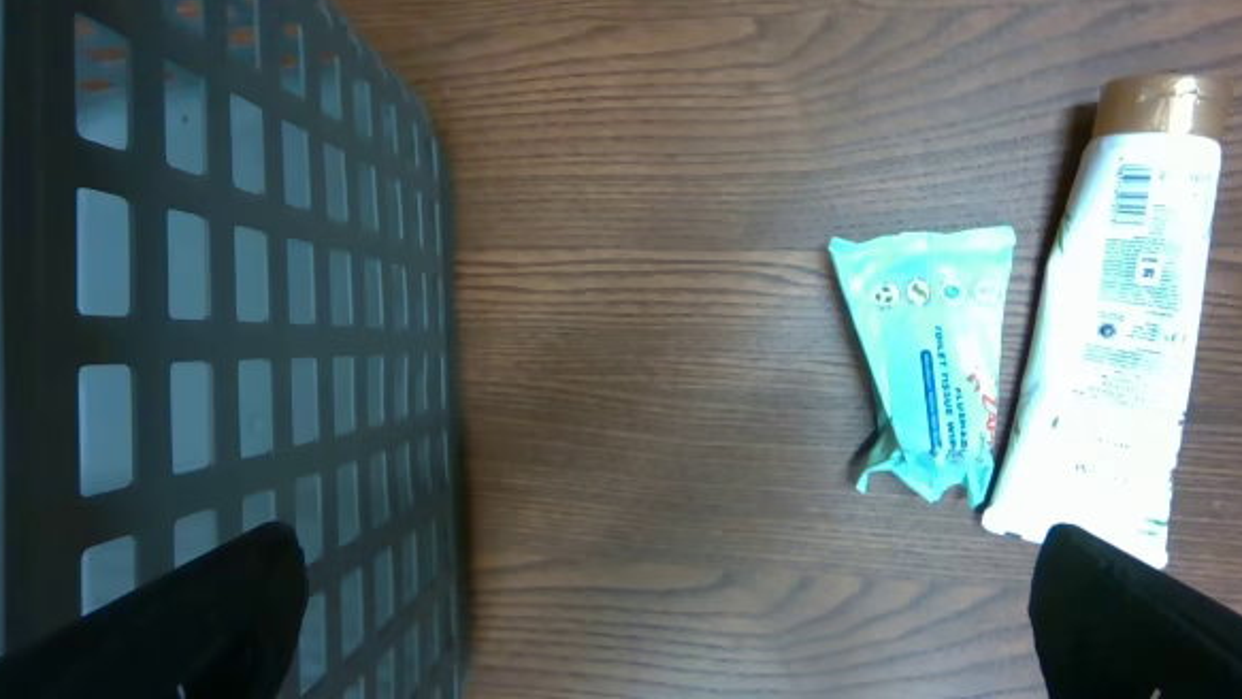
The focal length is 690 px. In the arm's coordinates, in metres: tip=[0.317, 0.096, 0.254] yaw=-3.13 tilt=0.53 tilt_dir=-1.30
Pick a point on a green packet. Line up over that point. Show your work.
Green packet: pixel (921, 280)
Going straight down, the gripper lands at: (730, 414)
Error right in the picture ≈ 0.091 m
Error up in the picture ≈ 0.066 m
Picture right, in the arm's axes = (cos(yaw), sin(yaw)) = (cos(-3.13), sin(-3.13)) = (-1.000, -0.012)
Picture up, in the arm's axes = (-sin(yaw), cos(yaw)) = (0.012, -1.000)
Move = error right × picture right + error up × picture up = 0.091 × (-1.000, -0.012) + 0.066 × (0.012, -1.000) = (-0.090, -0.067) m
Goal = tip + move = (0.317, 0.096) + (-0.090, -0.067) = (0.227, 0.029) m
Length of the move = √((-0.090)² + (-0.067)²) = 0.112 m
Lined up before the move (within 0.02 m)? 0.112 ≥ 0.02, so no
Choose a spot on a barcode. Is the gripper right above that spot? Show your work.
Barcode: pixel (1134, 175)
Going straight down, the gripper lands at: (730, 414)
Error right in the picture ≈ 0.173 m
Error up in the picture ≈ 0.108 m
Picture right, in the arm's axes = (cos(yaw), sin(yaw)) = (cos(-3.13), sin(-3.13)) = (-1.000, -0.012)
Picture up, in the arm's axes = (-sin(yaw), cos(yaw)) = (0.012, -1.000)
Move = error right × picture right + error up × picture up = 0.173 × (-1.000, -0.012) + 0.108 × (0.012, -1.000) = (-0.172, -0.110) m
Goal = tip + move = (0.317, 0.096) + (-0.172, -0.110) = (0.145, -0.014) m
Length of the move = √((-0.172)² + (-0.110)²) = 0.204 m
Lined up (within 0.02 m)? 0.204 ≥ 0.02, so no
